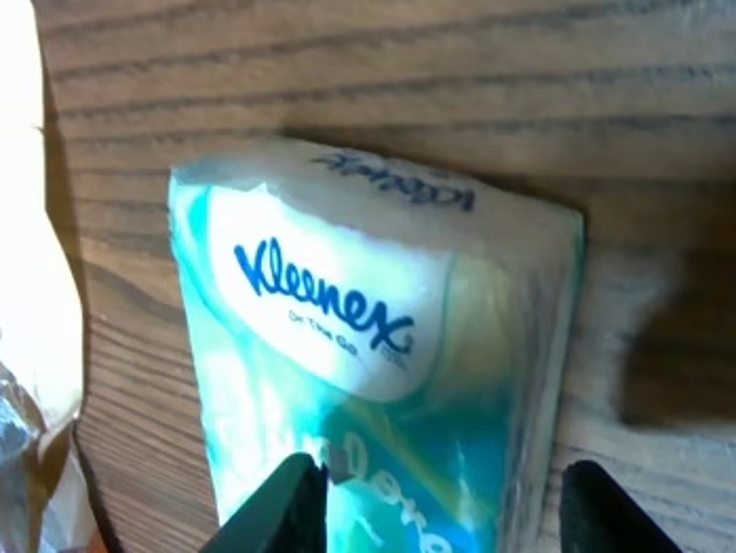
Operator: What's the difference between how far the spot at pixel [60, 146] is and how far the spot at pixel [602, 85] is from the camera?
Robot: 0.069 m
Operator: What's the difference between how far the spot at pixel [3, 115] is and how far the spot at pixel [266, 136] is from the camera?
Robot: 0.030 m
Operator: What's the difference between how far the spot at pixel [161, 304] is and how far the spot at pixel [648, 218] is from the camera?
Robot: 0.070 m
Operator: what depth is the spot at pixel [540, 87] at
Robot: 0.085 m
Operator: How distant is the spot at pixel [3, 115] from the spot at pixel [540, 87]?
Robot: 0.112 m
